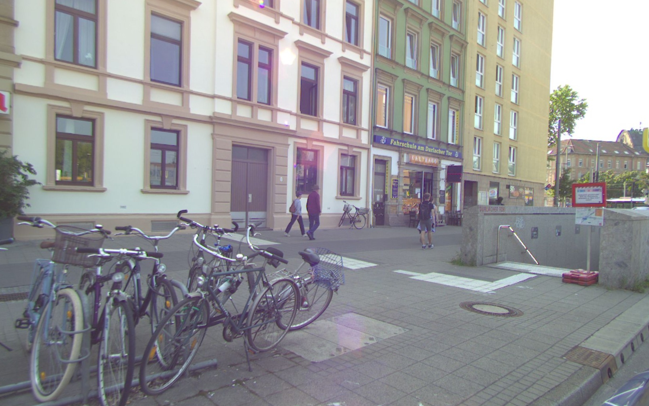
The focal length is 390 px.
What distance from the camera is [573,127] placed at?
167 ft

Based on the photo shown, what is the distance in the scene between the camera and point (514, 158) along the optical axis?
3148 centimetres

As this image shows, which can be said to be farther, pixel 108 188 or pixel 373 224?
pixel 373 224

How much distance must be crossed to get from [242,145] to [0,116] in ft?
23.8

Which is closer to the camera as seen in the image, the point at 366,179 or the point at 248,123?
the point at 248,123

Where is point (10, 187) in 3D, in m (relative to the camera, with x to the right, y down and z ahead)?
(-7.38, -0.34, 8.80)

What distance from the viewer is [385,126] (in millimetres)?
20381

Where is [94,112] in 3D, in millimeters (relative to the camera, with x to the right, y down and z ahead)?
(-6620, -2509, 10963)

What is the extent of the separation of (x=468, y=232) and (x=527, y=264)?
4.66ft

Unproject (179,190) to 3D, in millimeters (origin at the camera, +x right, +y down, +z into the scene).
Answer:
(-4789, -397, 12686)

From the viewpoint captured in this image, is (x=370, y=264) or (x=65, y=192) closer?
(x=370, y=264)

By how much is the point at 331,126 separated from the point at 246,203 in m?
5.42

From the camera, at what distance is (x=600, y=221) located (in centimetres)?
728

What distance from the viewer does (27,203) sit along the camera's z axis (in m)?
9.94

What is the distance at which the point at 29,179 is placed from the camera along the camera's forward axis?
9612 mm

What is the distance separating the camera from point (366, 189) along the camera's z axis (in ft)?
63.5

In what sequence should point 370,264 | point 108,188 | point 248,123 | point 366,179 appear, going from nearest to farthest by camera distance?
point 370,264, point 108,188, point 248,123, point 366,179

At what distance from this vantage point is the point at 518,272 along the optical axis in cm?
792

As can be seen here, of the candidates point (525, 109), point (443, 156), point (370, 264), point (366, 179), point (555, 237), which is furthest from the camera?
point (525, 109)

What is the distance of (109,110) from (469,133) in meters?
21.6

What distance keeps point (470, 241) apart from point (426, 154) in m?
14.4

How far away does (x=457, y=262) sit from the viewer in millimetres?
9082

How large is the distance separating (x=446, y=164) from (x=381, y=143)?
6.59 m
